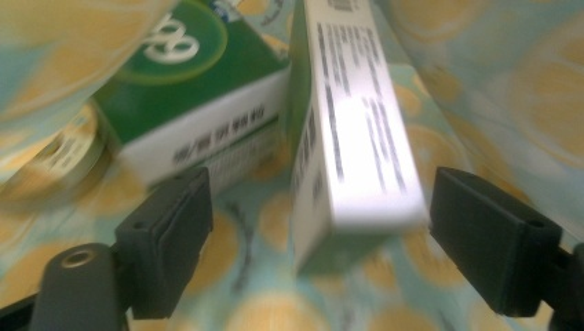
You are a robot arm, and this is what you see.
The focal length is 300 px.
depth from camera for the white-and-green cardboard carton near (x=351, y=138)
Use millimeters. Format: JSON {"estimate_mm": 94}
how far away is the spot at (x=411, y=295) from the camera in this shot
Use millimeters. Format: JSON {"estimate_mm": 159}
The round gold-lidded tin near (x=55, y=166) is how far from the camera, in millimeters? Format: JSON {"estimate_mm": 152}
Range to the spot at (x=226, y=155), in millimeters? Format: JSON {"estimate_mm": 148}
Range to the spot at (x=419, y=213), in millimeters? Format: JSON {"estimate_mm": 86}
